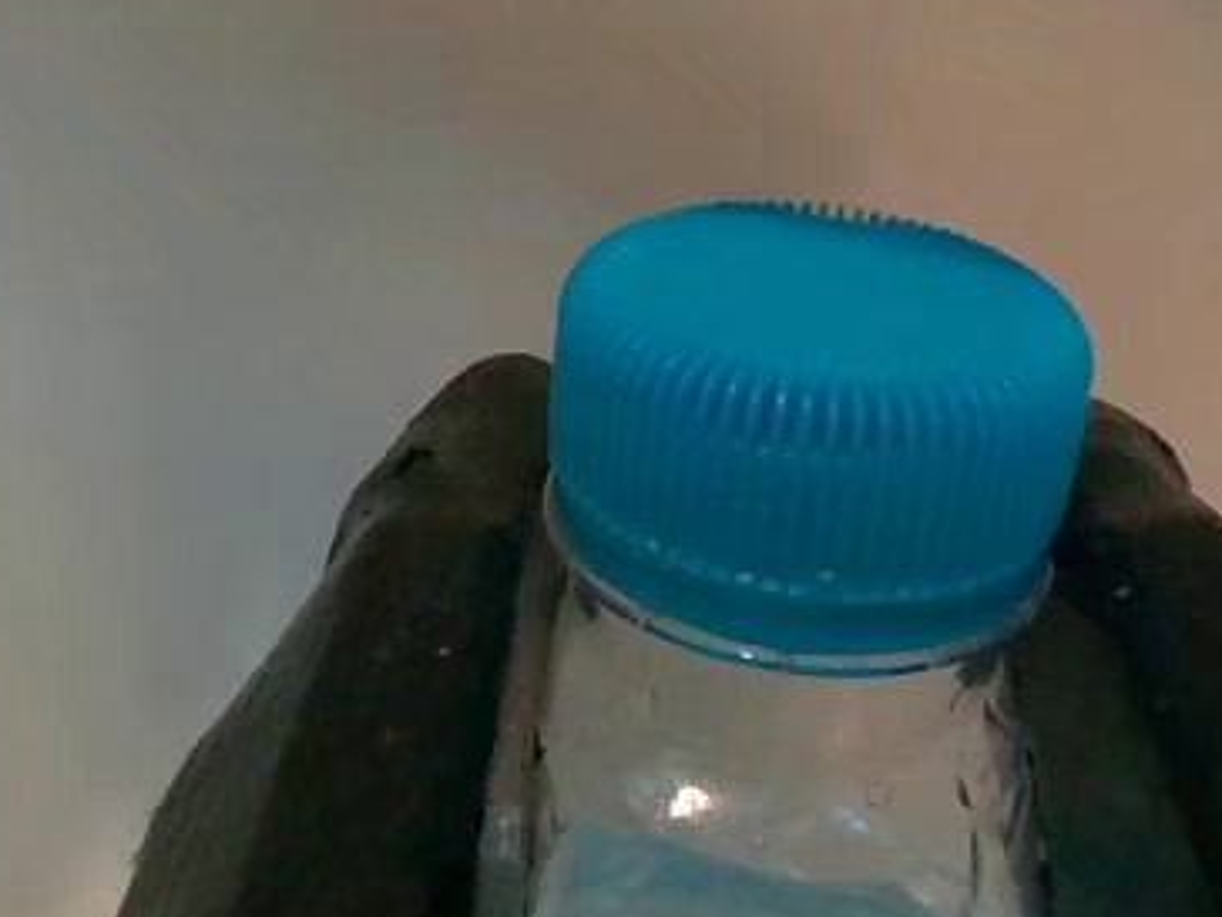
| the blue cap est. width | 1.1 in |
